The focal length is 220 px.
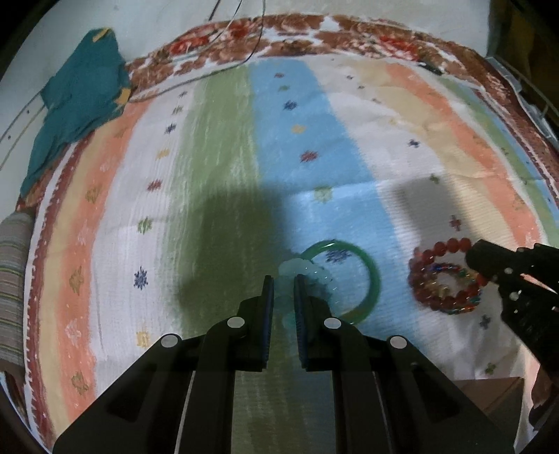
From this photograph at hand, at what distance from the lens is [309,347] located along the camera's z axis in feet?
0.226

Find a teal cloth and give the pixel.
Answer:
(77,105)

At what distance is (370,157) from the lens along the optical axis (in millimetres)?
222

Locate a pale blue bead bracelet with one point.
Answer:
(311, 274)

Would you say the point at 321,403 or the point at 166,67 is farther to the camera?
the point at 166,67

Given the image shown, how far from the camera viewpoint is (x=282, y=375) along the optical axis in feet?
0.441

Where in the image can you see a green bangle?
(370, 276)

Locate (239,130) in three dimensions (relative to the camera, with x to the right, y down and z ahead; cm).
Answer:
(-5.8, -13.2, 25.8)

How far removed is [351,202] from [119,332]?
0.263 meters

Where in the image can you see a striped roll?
(14, 279)

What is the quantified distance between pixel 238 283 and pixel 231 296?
1.3cm

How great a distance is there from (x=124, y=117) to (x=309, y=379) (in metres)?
0.555

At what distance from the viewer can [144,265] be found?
17.6 centimetres

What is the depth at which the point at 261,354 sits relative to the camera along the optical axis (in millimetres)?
65

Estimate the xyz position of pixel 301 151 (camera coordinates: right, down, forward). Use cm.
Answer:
(2.1, -9.1, 23.3)

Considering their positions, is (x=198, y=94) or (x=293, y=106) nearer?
(x=293, y=106)

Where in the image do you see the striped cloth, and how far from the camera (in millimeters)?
(217, 157), 237 millimeters

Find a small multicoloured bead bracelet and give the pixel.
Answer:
(451, 272)

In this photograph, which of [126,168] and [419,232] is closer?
[419,232]

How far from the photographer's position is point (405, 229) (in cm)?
18.1

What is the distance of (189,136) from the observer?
0.261m

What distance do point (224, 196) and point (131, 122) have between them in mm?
316

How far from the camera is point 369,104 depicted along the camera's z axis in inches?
10.81
